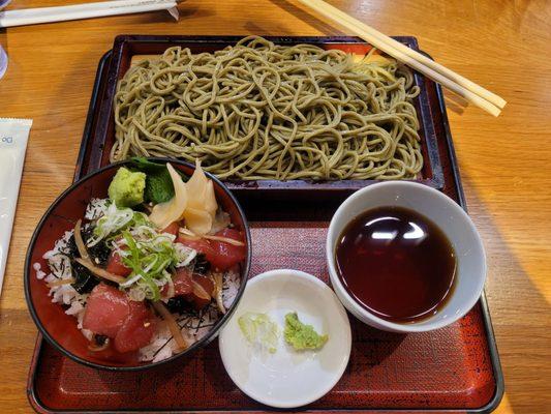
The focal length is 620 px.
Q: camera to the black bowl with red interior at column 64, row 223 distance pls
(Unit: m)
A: The camera is 0.378 m from the black bowl with red interior at column 64, row 223.
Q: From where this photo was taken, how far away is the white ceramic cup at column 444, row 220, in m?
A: The camera is 0.390 m from the white ceramic cup at column 444, row 220.
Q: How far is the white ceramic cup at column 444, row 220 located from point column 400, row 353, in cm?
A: About 8.8 cm.
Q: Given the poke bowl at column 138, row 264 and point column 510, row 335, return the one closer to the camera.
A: The poke bowl at column 138, row 264 is closer to the camera.
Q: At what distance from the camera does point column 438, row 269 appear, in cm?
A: It's about 38.7 cm away.
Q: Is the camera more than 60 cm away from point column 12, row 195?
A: no
